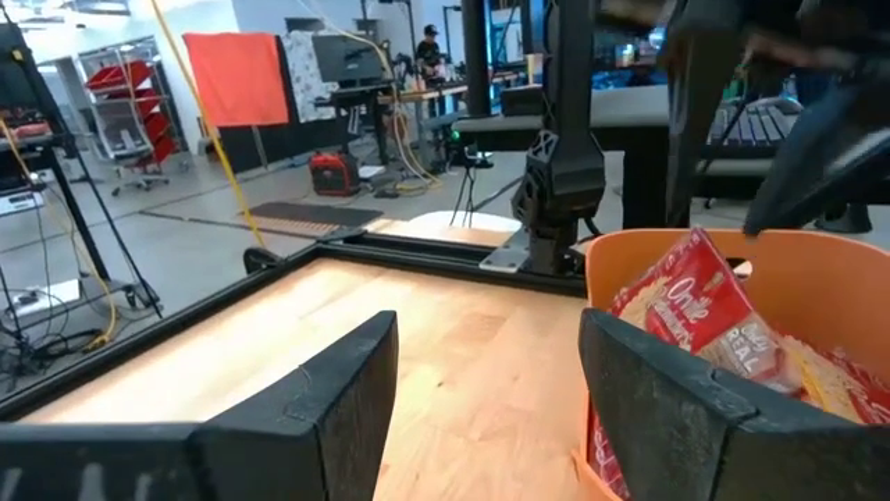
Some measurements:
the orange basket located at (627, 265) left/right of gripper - Right.
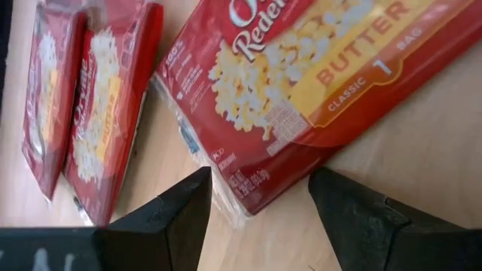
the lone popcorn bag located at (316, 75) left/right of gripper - Right.
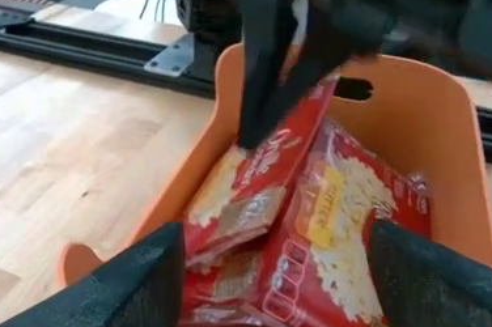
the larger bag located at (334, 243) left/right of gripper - Right.
